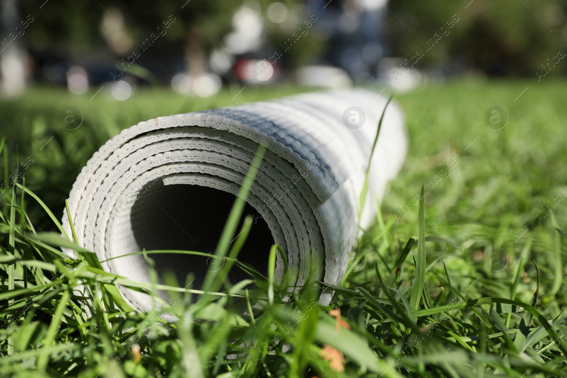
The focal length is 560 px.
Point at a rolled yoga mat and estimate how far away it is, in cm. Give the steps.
Location: (210, 174)
Endpoints: (63, 219), (406, 151)
Size in pixels = sqrt((406 - 63)^2 + (219 - 151)^2) = 350 px
Real size: about 17.0 cm
Distance from the camera = focal length * real size / size in pixels = 560 * 17.0 / 350 = 27.2 cm
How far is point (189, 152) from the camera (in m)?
0.27
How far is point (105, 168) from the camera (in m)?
0.27
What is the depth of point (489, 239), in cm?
36.6
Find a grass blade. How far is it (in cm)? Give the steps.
Location: (419, 257)
Endpoints: (416, 309), (422, 184)
Size in pixels = sqrt((422 - 416)^2 + (309 - 184)^2) = 125 px
Real size: about 5.6 cm
Distance from the camera = focal length * real size / size in pixels = 560 * 5.6 / 125 = 25.1 cm
